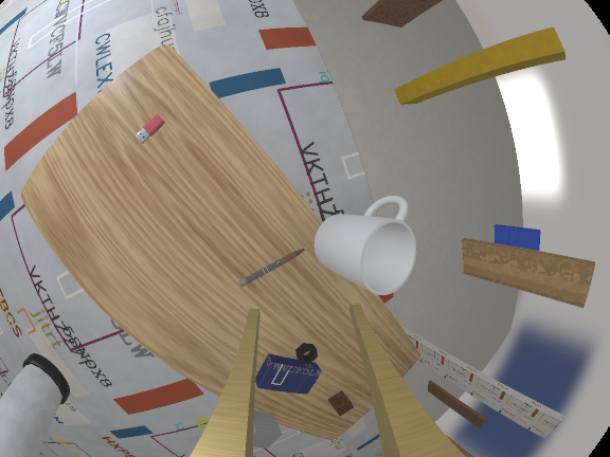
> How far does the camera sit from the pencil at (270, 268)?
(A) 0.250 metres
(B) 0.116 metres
A
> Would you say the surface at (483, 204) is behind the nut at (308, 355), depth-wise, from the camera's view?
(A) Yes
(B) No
A
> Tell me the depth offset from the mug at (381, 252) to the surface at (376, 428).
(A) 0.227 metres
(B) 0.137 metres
B
